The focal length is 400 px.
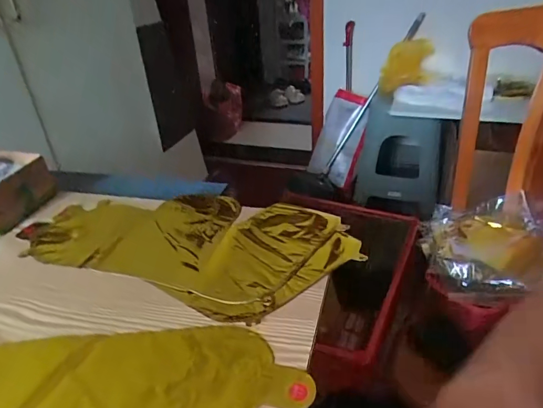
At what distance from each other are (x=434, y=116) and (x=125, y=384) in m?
1.763

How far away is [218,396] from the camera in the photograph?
0.340 meters

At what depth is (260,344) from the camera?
0.383 metres

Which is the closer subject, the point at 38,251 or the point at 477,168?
the point at 38,251

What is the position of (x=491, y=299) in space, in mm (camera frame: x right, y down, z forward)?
(397, 172, 728)

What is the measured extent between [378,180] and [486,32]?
1.429 meters

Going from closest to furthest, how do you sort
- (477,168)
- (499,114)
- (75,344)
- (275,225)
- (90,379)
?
1. (90,379)
2. (75,344)
3. (275,225)
4. (477,168)
5. (499,114)

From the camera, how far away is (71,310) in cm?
44.3

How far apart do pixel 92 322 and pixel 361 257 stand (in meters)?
0.306

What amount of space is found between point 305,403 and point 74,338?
0.242m

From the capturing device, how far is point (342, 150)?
2016mm

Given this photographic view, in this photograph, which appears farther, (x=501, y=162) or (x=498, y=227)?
(x=501, y=162)

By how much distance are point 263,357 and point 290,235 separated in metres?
0.182

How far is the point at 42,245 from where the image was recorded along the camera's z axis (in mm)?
559

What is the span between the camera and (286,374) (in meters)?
0.350

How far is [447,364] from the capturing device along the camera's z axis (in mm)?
790

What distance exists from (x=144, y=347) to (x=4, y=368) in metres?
0.132

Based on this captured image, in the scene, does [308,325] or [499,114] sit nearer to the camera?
[308,325]

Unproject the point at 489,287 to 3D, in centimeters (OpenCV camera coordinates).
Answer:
(39.2, 15.1, 72.6)

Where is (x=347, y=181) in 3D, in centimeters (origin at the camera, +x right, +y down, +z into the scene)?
(40.9, -12.2, 215.6)

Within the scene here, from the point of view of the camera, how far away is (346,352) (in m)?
0.823

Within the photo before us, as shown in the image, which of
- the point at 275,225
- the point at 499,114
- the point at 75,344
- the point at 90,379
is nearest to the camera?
the point at 90,379

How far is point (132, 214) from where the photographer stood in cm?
61.9
